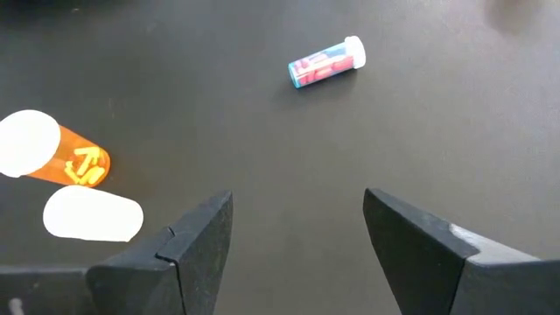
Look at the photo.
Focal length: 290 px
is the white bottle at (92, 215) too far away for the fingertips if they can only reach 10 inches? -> No
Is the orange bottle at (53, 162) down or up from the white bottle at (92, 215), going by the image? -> Up
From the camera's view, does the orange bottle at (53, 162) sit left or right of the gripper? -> Left
